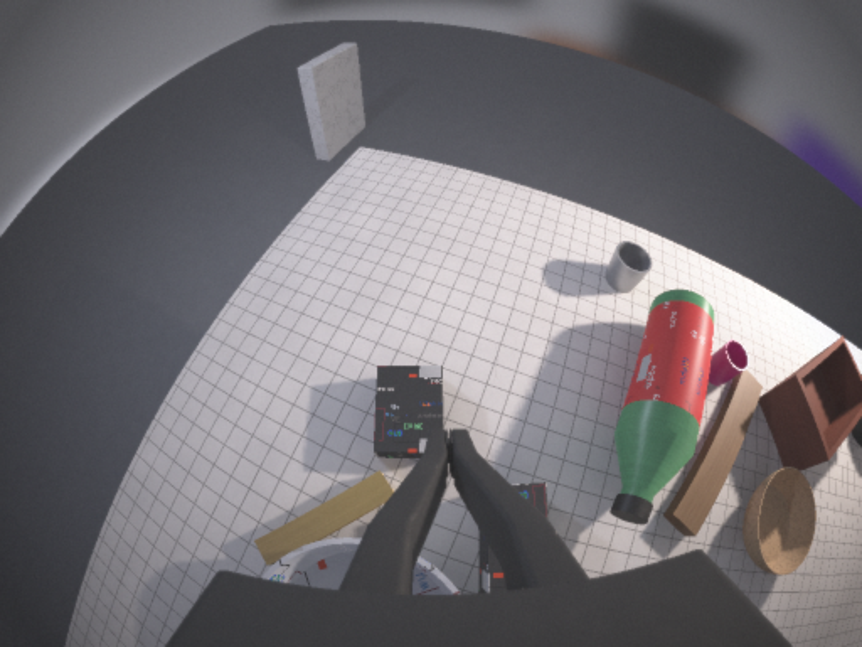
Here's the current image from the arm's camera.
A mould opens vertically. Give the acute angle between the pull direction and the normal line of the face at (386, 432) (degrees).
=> 0°
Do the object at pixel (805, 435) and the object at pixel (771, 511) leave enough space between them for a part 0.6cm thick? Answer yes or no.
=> Yes
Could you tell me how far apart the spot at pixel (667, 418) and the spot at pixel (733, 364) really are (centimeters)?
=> 13.3cm
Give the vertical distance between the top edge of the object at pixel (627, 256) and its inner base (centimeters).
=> 3.1cm
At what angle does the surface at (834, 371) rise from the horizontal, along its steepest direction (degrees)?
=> 90°
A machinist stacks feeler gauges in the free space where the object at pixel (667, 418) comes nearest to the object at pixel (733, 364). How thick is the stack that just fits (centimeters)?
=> 2.1cm
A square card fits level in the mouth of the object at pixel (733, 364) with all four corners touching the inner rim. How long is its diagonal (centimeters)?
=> 3.1cm
